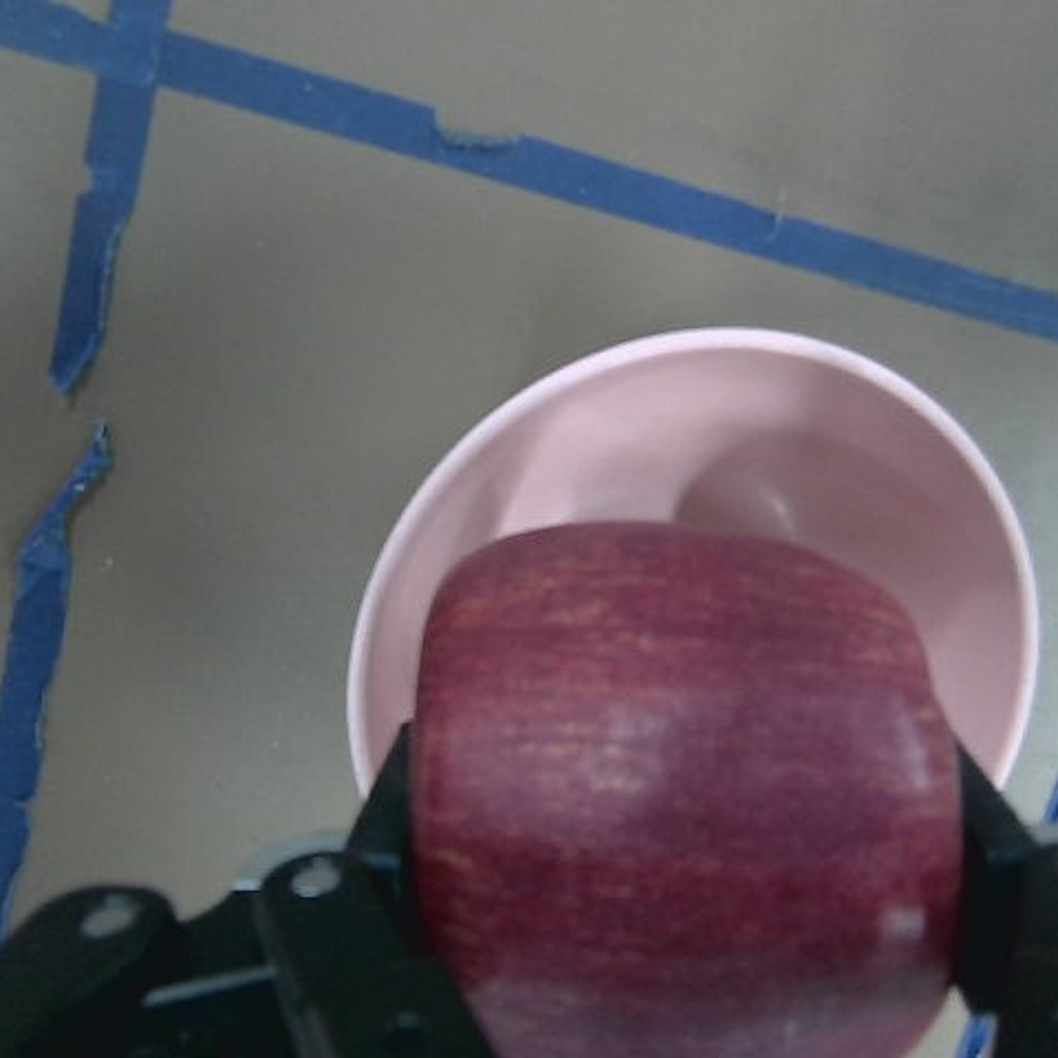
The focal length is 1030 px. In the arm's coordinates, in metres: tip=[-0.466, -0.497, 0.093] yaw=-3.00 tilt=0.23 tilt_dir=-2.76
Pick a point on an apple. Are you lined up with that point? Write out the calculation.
Apple: at (688, 772)
Spot straight below the gripper: (669, 775)
Gap right in the image ≈ -0.008 m
Gap up in the image ≈ 0.014 m
Image right, in the arm's axes = (cos(yaw), sin(yaw)) = (cos(-3.00), sin(-3.00)) = (-0.990, -0.141)
Image up, in the arm's axes = (-sin(yaw), cos(yaw)) = (0.141, -0.990)
Move = gap right × image right + gap up × image up = -0.008 × (-0.990, -0.141) + 0.014 × (0.141, -0.990) = (0.010, -0.013) m
Goal = tip + move = (-0.466, -0.497) + (0.010, -0.013) = (-0.456, -0.510) m
Length of the move = √(0.010² + (-0.013)²) = 0.016 m
Lined up (within 0.02 m)? 0.016 < 0.02, so yes
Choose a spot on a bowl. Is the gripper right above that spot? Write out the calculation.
Bowl: at (754, 422)
Spot straight below the gripper: (669, 775)
Gap right in the image ≈ 0.037 m
Gap up in the image ≈ 0.050 m
Image right, in the arm's axes = (cos(yaw), sin(yaw)) = (cos(-3.00), sin(-3.00)) = (-0.990, -0.141)
Image up, in the arm's axes = (-sin(yaw), cos(yaw)) = (0.141, -0.990)
Move = gap right × image right + gap up × image up = 0.037 × (-0.990, -0.141) + 0.050 × (0.141, -0.990) = (-0.030, -0.055) m
Goal = tip + move = (-0.466, -0.497) + (-0.030, -0.055) = (-0.496, -0.552) m
Length of the move = √((-0.030)² + (-0.055)²) = 0.063 m
Lined up (within 0.02 m)? 0.063 ≥ 0.02, so no
